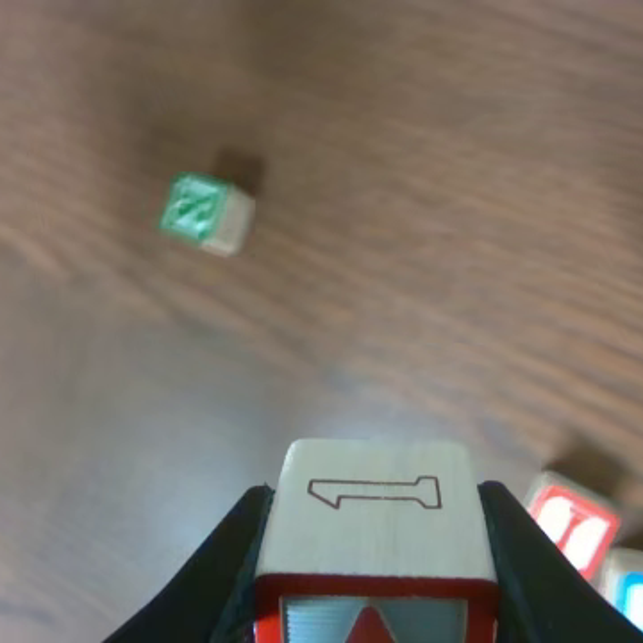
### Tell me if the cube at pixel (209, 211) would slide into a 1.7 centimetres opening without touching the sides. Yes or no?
No.

